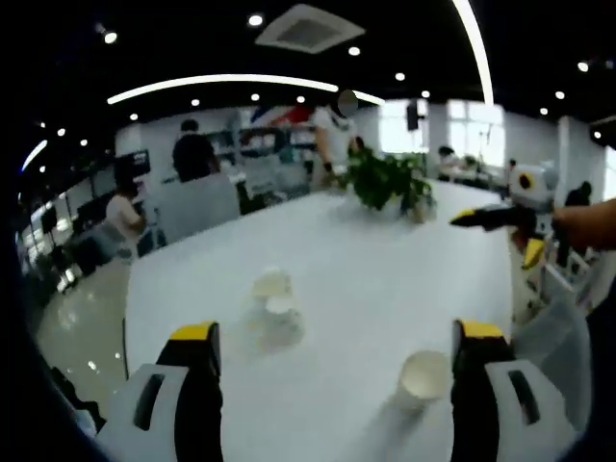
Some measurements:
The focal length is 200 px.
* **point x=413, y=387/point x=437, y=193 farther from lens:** point x=437, y=193
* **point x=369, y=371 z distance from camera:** 283mm
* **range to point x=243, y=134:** 4474mm
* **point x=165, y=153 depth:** 3230mm
